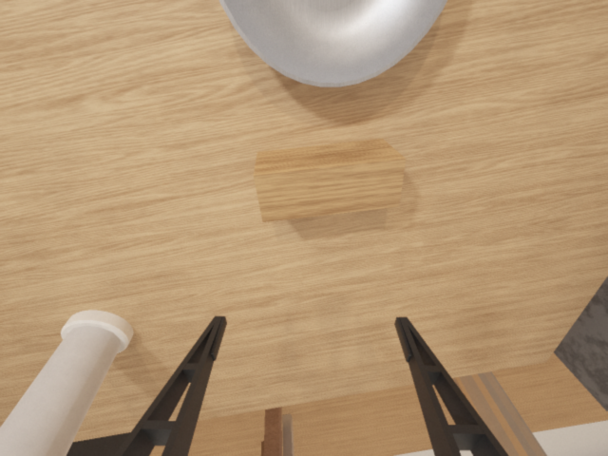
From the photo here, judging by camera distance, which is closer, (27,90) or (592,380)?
(27,90)

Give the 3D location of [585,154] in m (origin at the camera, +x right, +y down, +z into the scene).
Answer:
(0.340, -0.089, 0.322)

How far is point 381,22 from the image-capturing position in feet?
0.723

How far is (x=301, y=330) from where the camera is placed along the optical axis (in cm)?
46.8

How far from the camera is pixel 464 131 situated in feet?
0.961

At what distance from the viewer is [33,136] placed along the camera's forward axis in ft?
0.843

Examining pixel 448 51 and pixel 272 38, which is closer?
pixel 272 38

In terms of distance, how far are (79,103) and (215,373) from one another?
0.488 metres

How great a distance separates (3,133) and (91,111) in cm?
8.9

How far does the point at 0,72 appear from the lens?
227mm

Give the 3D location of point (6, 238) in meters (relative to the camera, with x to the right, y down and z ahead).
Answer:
(-0.352, 0.013, 0.316)

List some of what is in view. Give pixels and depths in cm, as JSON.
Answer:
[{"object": "block", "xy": [328, 180], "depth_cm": 24.2}]

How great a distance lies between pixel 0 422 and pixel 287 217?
0.793 metres

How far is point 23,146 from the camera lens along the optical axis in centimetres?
26.1

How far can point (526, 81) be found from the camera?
0.883 ft

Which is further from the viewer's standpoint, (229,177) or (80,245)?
(80,245)

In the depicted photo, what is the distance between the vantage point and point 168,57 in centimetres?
23.2

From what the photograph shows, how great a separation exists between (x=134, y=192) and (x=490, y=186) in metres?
0.426
